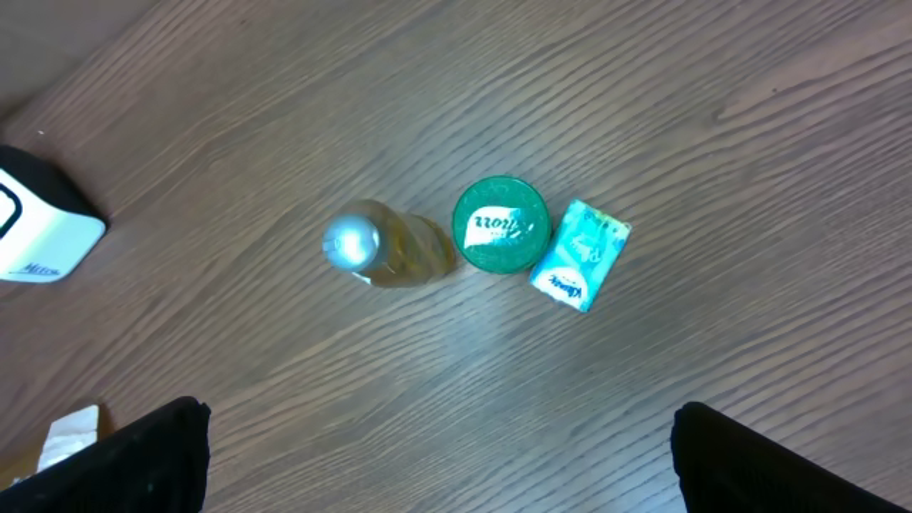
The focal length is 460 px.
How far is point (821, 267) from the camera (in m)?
0.342
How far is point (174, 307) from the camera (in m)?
0.443
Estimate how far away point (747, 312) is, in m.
0.351
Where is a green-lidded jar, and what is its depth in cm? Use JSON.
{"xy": [502, 220], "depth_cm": 29.7}
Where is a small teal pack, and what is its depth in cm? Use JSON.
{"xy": [572, 270], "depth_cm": 34.7}
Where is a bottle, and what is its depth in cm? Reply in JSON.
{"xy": [385, 244], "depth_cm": 24.0}
